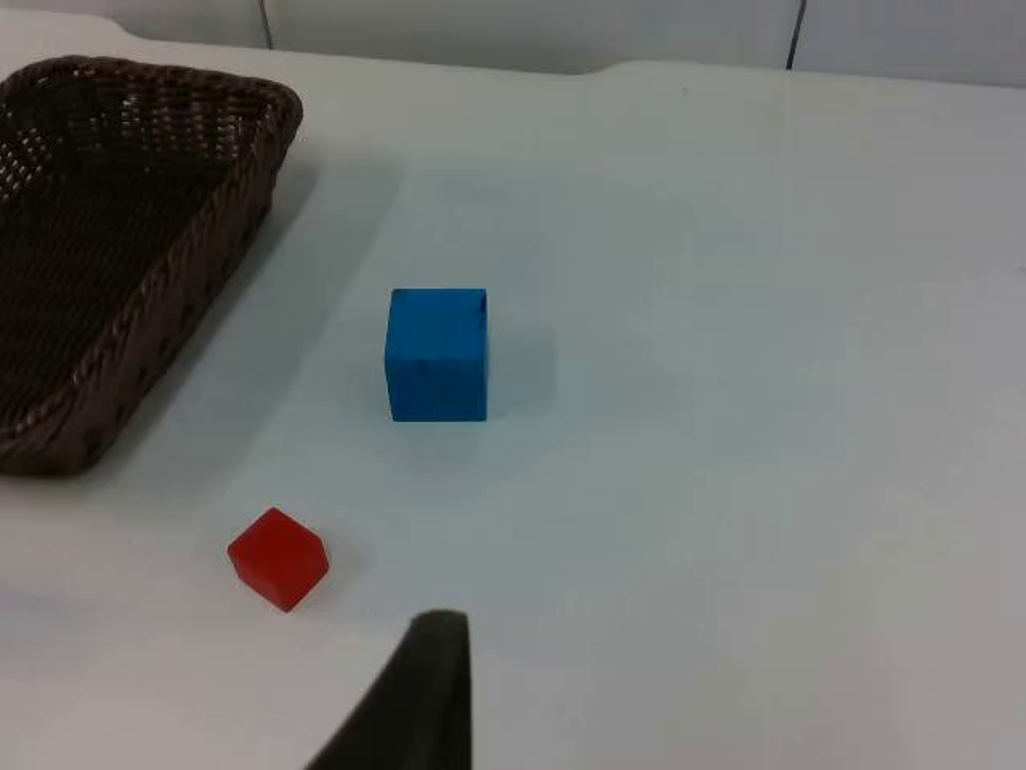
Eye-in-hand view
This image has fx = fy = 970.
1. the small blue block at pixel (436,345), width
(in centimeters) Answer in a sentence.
Measured across, the small blue block at pixel (436,345) comes to 4.9 centimeters.
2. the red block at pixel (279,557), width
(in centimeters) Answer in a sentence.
Measured across, the red block at pixel (279,557) comes to 3.9 centimeters.
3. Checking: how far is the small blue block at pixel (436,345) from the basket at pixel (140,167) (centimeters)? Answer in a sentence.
A string stretched from the small blue block at pixel (436,345) to the basket at pixel (140,167) would measure 28.3 centimeters.
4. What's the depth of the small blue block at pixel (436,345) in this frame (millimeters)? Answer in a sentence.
From the viewpoint of this photo, the small blue block at pixel (436,345) is 474 millimeters away.
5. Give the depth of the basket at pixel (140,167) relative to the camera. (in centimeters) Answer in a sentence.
From where the picture was taken, the basket at pixel (140,167) is about 63.0 centimeters away.
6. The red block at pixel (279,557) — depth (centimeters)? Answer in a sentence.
Seen from the camera, the red block at pixel (279,557) lies at a depth of 42.7 centimeters.
